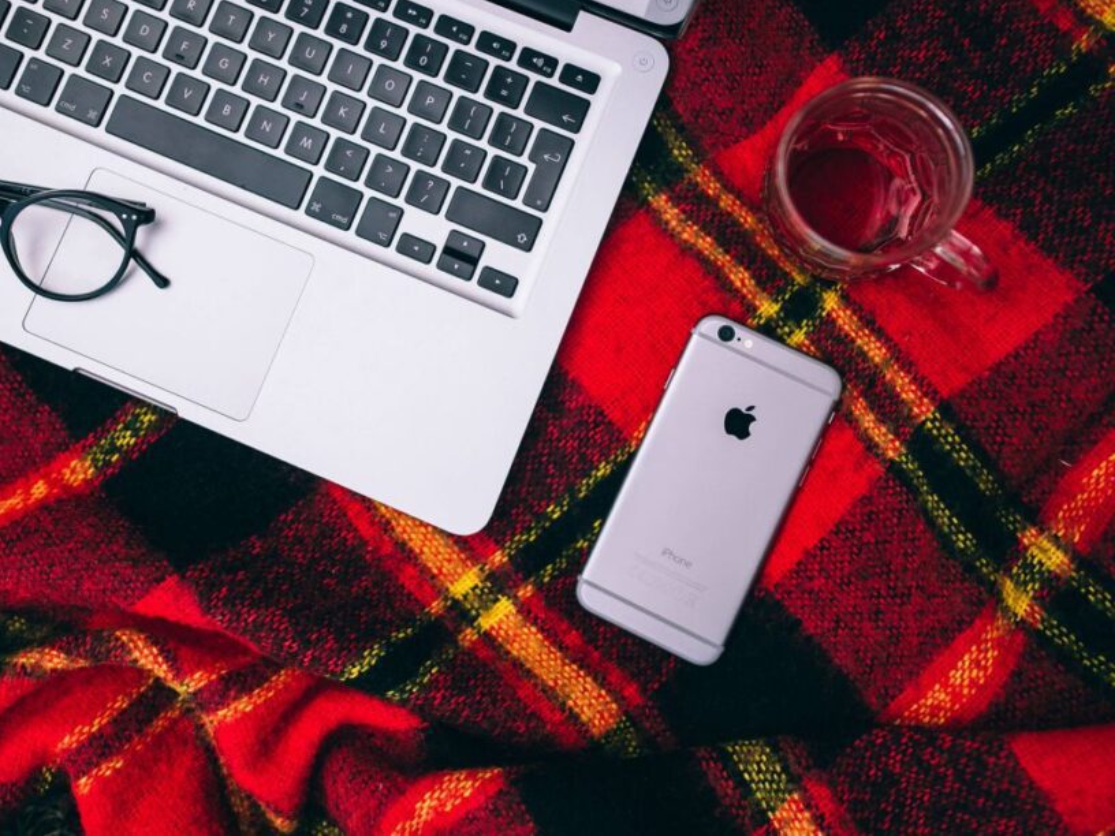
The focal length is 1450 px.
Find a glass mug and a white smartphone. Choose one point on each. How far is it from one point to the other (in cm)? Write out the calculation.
Glass mug: at (876, 185), depth ≈ 62.5 cm
White smartphone: at (708, 489), depth ≈ 62.3 cm
Difference in the image plane ≈ 15.0 cm
Depth difference = 62.5 - 62.3 = 0.2 cm
Distance = √(difference in the image plane² + depth difference²) = √(15.0² + 0.2²) = 15.0 cm
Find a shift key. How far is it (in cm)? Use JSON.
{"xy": [493, 219], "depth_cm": 60.2}
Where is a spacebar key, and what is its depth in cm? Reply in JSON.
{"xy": [208, 152], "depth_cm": 60.6}
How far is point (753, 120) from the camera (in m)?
0.630
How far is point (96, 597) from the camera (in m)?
0.637
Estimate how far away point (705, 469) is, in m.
0.624
